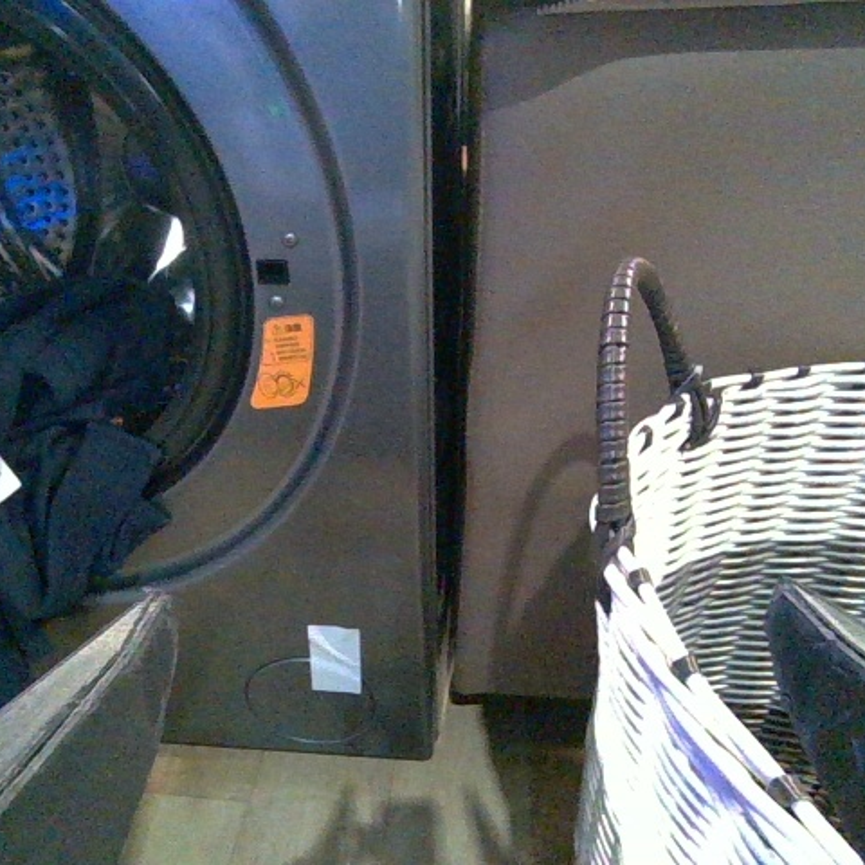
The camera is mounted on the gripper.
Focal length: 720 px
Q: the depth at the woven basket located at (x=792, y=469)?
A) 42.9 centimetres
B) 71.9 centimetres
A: A
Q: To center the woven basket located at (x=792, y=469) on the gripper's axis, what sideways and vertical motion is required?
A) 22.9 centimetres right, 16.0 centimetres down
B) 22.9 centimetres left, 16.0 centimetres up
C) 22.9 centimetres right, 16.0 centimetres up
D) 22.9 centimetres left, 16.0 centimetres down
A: A
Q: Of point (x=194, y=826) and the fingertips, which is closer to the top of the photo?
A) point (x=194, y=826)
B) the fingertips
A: B
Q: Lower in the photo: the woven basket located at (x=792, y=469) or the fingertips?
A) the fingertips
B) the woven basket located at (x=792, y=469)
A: A
